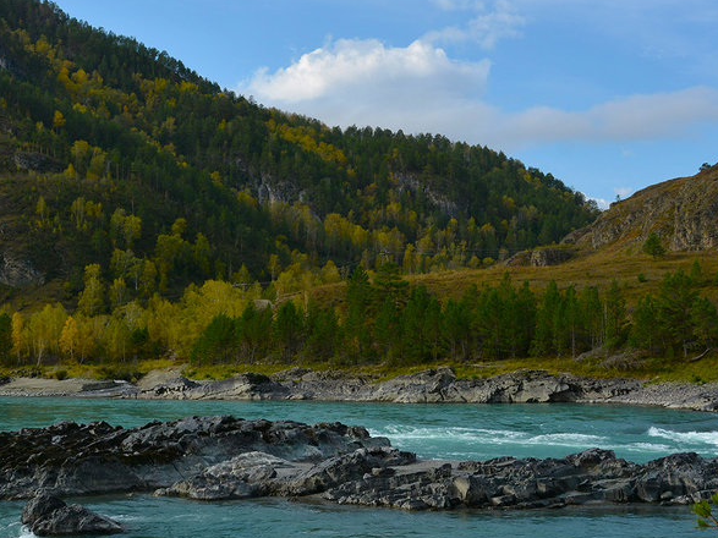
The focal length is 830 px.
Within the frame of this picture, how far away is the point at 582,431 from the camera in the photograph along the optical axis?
239 feet

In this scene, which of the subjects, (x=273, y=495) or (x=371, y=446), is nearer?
(x=273, y=495)

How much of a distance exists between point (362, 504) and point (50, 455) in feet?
60.9

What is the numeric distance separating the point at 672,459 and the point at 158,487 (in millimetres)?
27888

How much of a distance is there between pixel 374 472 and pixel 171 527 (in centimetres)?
1244

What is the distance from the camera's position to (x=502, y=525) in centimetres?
3629

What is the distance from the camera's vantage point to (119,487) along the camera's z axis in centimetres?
4460

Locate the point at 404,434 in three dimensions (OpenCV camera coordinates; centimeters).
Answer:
(377, 1415, 7099)

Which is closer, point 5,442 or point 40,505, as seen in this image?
point 40,505

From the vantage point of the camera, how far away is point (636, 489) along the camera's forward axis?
135ft

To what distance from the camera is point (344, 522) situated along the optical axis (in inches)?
1450

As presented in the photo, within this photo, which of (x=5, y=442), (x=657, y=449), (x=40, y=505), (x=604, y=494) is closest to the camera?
(x=40, y=505)

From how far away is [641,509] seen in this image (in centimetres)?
3910

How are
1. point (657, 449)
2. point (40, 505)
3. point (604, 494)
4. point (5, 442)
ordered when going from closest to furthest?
1. point (40, 505)
2. point (604, 494)
3. point (5, 442)
4. point (657, 449)

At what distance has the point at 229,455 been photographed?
50560 mm

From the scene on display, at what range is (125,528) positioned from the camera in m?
35.3

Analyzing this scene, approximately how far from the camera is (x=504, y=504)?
40105 mm

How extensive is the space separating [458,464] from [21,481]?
23.5 m

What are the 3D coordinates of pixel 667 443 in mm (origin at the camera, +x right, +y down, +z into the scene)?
(23214, 13245, 63964)

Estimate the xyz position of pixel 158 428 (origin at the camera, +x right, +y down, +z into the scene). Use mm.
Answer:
(-13765, 10996, 56631)

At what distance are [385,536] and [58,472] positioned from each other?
19694 mm

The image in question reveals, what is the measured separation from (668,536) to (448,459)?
2138 cm

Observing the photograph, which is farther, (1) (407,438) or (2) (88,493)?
(1) (407,438)
